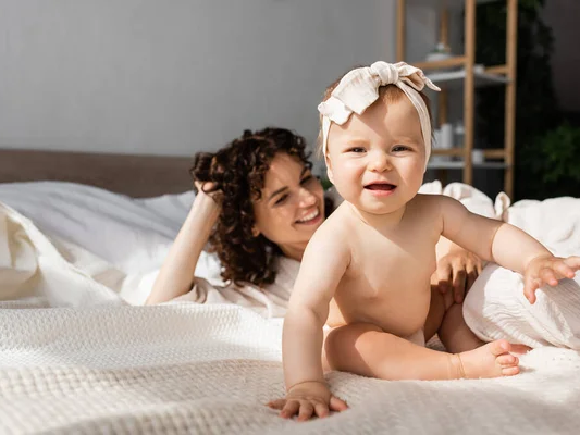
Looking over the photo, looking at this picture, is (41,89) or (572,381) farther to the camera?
(41,89)

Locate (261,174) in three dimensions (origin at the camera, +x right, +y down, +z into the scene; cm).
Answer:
(-6, -10, 140)

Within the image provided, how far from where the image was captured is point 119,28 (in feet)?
7.22

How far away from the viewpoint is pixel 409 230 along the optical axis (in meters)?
0.94

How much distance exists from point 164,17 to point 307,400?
1954 millimetres

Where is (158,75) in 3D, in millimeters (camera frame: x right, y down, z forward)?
(-488, -526, 2345)

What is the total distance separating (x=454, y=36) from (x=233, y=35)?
1848 mm

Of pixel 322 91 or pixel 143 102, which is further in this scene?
pixel 322 91

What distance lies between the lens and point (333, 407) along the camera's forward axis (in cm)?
73

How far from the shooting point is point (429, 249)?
3.13 feet

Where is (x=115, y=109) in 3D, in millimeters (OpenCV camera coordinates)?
(-608, -378, 2207)

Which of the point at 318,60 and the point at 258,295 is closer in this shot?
the point at 258,295

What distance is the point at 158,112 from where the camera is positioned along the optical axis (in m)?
2.36

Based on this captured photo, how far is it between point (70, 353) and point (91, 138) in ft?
4.37

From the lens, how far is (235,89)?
2.65 meters

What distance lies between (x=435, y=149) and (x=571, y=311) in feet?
8.52

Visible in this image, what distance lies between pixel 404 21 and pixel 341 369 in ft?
9.35

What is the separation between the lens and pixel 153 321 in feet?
3.51

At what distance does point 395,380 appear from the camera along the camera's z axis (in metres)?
0.86

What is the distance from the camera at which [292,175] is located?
1415 mm

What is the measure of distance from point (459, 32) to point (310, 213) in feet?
9.80

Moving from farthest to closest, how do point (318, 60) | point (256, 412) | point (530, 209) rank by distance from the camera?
point (318, 60) → point (530, 209) → point (256, 412)

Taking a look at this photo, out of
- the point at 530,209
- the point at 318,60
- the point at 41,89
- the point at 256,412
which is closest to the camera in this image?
the point at 256,412
